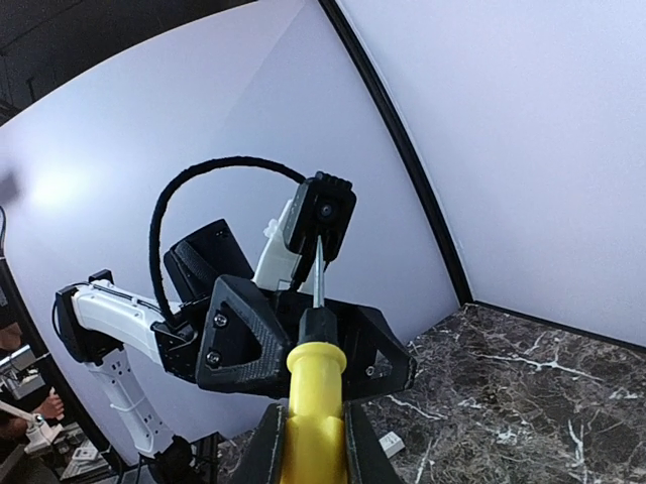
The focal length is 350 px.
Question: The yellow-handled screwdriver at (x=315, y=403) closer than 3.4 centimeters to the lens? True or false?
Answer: false

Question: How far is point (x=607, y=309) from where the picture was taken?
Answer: roughly 43.1 centimeters

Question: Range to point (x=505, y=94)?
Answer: roughly 47.4 centimeters

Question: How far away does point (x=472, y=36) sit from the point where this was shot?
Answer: roughly 46.8 centimeters

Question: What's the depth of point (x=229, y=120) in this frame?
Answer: roughly 72.5 centimeters

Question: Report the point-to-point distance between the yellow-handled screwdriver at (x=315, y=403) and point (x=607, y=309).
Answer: roughly 60.8 centimeters

